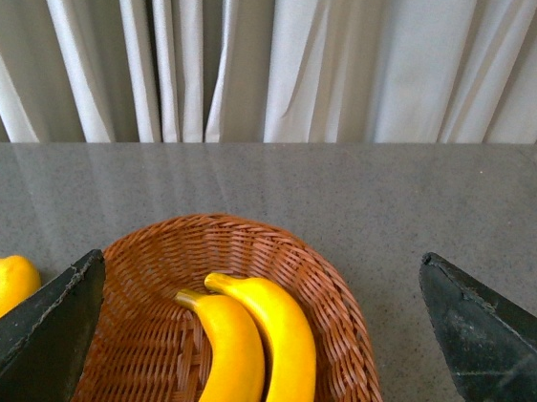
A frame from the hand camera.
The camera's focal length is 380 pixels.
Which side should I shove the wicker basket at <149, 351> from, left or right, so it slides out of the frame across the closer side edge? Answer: right
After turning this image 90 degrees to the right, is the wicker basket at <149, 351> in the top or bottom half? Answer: top
